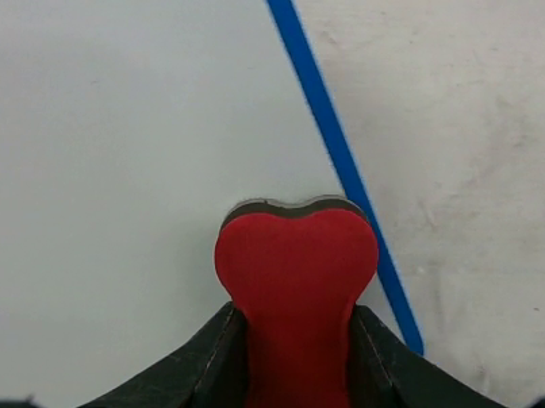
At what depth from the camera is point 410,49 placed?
8.94 inches

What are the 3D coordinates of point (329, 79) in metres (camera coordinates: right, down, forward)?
(0.024, -0.053, 0.229)

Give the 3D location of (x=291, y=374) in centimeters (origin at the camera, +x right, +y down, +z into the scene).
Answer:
(0.5, 4.3, 13.0)

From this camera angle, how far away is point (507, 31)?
0.732ft

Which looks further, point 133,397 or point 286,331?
point 286,331

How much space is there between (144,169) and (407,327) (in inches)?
4.96

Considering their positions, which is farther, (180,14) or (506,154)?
(180,14)

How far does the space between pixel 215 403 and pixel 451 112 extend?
17.5 centimetres

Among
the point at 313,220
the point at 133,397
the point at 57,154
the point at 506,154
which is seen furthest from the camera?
the point at 57,154

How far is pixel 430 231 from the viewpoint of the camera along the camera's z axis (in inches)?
8.13

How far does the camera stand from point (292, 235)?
0.124 meters

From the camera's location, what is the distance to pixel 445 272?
201 millimetres

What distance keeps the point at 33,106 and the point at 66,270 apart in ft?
0.254

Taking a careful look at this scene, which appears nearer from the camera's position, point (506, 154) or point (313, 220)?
point (313, 220)

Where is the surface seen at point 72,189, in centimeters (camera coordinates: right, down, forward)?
(-8.5, -0.6, 23.1)

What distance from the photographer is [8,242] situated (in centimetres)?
22.9

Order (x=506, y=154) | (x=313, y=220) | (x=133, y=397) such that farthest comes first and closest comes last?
1. (x=506, y=154)
2. (x=313, y=220)
3. (x=133, y=397)

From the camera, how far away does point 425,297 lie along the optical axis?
0.200m

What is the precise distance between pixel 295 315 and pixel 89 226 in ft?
0.424

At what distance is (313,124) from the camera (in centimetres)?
22.4

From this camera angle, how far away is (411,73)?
22.4 centimetres

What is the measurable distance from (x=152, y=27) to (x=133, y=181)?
72 mm

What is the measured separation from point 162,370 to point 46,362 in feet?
0.471
